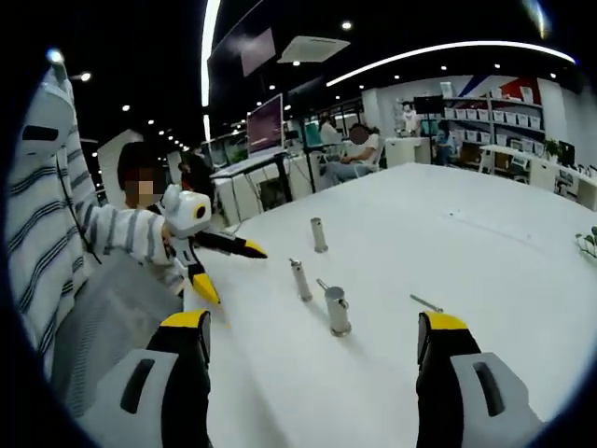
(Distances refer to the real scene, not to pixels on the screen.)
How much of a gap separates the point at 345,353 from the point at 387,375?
0.178 ft

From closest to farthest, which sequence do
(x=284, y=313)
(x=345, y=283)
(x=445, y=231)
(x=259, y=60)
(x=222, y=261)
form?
(x=284, y=313) < (x=345, y=283) < (x=445, y=231) < (x=222, y=261) < (x=259, y=60)

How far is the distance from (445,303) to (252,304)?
10.86 inches

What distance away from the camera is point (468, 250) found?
0.266m

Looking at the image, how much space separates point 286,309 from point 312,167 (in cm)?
217.0

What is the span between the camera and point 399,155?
9.886 feet

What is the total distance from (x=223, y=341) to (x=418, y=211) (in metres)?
0.495

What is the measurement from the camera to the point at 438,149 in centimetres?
315.3

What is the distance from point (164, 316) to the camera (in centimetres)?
24.2

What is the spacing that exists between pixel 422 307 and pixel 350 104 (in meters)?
6.360

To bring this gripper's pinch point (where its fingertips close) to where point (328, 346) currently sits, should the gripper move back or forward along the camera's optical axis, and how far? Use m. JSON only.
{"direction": "forward", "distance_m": 0.067}

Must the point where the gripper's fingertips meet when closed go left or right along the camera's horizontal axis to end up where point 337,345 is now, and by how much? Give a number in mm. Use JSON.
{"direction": "right", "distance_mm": 28}

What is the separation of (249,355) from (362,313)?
150 mm

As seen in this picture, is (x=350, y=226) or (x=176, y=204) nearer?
(x=176, y=204)

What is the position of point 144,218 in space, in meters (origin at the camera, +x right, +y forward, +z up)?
(-0.302, 0.271, 0.015)

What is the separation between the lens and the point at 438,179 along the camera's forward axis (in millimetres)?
650

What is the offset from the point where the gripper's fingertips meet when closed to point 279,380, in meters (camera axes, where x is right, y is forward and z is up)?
(-0.035, 0.035, -0.100)

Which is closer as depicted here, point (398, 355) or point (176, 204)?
point (398, 355)

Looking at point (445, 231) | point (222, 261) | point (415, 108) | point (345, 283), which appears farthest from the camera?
point (415, 108)

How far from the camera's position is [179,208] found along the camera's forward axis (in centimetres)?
26.0

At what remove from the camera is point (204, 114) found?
4028mm

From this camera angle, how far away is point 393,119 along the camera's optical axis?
470.1 centimetres

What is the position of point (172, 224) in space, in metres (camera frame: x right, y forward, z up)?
(-0.217, 0.261, 0.004)

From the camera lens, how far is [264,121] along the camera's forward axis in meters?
0.783

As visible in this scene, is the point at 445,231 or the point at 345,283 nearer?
the point at 345,283

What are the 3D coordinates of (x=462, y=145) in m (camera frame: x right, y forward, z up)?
(3.776, 3.441, 2.012)

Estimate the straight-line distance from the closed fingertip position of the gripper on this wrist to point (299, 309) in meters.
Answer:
0.140
